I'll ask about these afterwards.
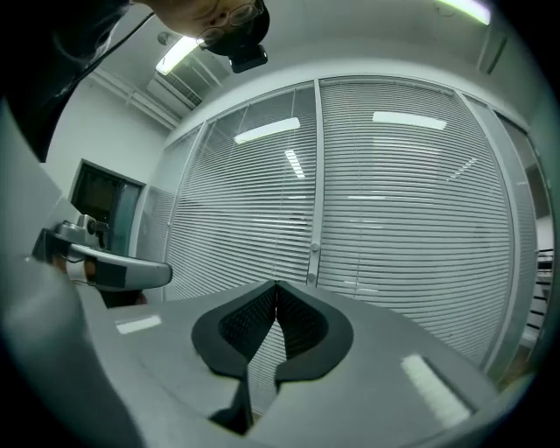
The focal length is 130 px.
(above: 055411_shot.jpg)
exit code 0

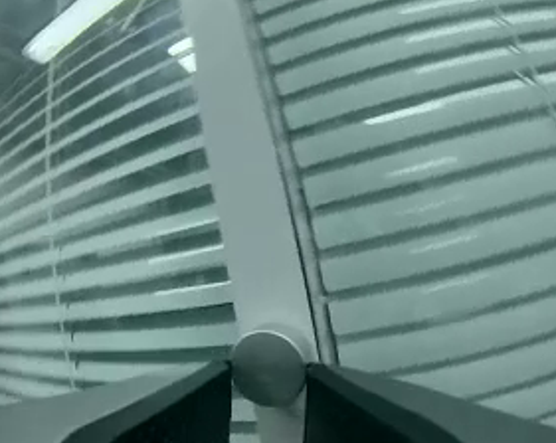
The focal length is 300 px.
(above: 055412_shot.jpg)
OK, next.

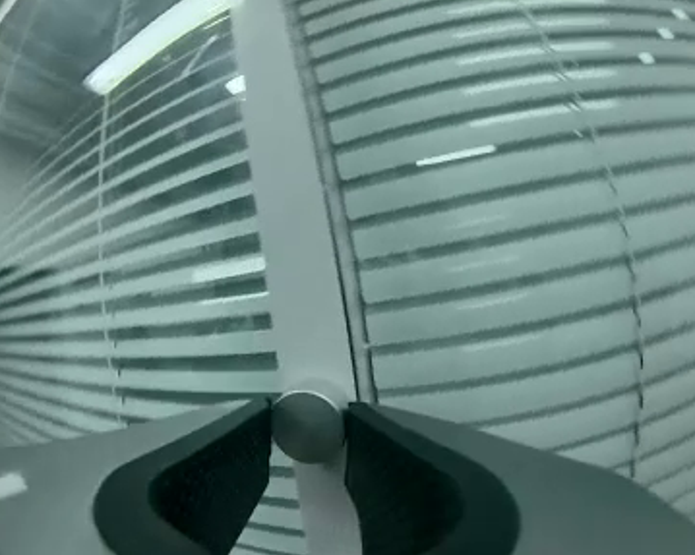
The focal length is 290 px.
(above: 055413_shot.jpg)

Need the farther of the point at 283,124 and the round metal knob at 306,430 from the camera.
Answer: The point at 283,124, by depth.
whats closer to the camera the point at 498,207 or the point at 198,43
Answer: Pretty sure it's the point at 498,207.
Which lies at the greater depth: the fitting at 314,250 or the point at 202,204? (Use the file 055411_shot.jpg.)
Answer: The point at 202,204, I'd say.
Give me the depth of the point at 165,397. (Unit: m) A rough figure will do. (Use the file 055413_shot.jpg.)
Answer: The point at 165,397 sits about 0.17 m away.
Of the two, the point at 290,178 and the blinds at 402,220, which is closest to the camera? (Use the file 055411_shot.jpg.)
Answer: The nearer one is the blinds at 402,220.
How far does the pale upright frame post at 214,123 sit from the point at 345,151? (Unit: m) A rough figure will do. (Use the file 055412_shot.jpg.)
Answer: Roughly 0.07 m.
